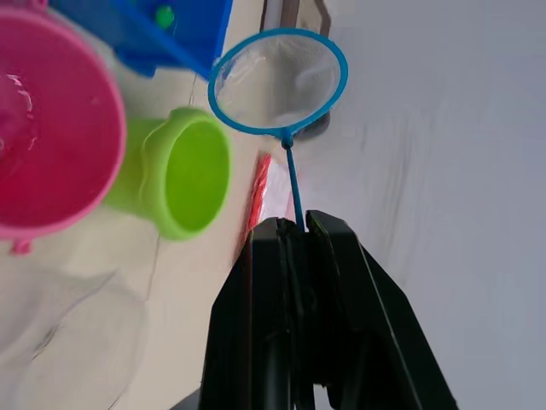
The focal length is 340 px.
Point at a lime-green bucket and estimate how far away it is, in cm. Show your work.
Position in the image: (162, 178)
Edges: (157, 226), (191, 108)
Size in pixels = sqrt((191 - 157)**2 + (226 - 108)**2) = 123 px
Physical size ~ 10.2 cm
Distance from the camera = focal length * physical size / size in pixels = 340 * 10.2 / 123 = 28.2 cm
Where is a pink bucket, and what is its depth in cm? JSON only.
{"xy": [46, 143], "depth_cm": 22.9}
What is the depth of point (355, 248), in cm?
6.9
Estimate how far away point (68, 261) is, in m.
0.297
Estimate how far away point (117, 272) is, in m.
0.352
